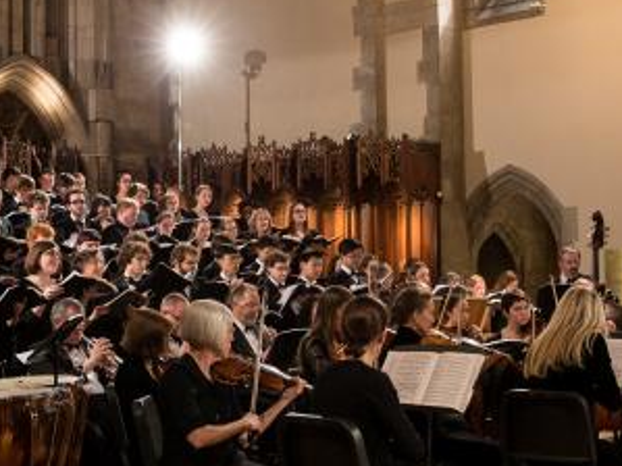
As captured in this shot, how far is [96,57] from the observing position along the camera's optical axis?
56.7 ft

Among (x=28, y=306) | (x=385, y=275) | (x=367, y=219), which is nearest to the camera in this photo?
(x=28, y=306)

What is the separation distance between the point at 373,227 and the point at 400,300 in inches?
365

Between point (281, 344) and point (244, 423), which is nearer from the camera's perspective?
point (244, 423)

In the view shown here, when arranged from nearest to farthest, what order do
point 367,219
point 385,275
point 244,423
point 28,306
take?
point 244,423 → point 28,306 → point 385,275 → point 367,219

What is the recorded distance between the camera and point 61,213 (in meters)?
11.3

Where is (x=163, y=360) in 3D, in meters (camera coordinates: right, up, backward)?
(-0.68, -0.59, -5.66)

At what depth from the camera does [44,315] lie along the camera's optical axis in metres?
7.91

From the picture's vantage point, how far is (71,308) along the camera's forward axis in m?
7.22

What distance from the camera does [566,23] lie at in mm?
15046

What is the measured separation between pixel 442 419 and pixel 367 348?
1419mm

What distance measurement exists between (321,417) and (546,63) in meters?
11.3

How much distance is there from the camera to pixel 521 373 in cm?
763

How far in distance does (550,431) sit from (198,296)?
404 centimetres

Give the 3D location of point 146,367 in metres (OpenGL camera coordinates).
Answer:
(-0.83, -0.68, -6.17)

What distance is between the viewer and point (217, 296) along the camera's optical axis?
363 inches

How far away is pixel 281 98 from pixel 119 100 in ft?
7.93

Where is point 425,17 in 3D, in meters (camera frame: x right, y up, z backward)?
(1.40, 2.68, -16.09)

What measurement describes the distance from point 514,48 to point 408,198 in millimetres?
2184

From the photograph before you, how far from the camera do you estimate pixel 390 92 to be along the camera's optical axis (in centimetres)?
1637

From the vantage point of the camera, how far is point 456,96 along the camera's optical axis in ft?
52.6

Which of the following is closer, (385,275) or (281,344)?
(281,344)
